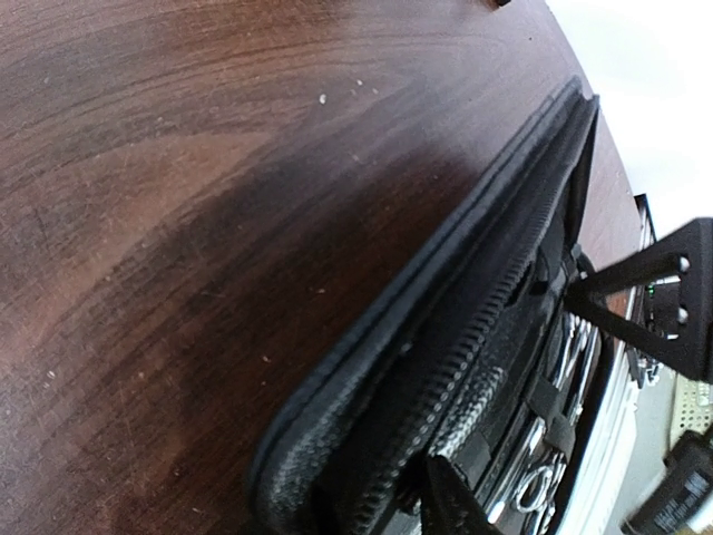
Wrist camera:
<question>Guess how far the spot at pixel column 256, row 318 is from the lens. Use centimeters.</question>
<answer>9.8 centimeters</answer>
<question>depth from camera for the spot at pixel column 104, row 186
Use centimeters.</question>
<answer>7.6 centimeters</answer>
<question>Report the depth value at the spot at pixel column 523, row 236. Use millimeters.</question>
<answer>118 millimeters</answer>
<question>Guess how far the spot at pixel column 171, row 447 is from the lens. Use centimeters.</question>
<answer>7.8 centimeters</answer>
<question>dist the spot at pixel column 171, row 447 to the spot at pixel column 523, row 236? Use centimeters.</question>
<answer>12.2 centimeters</answer>
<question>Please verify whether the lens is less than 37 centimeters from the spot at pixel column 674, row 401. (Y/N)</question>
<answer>N</answer>
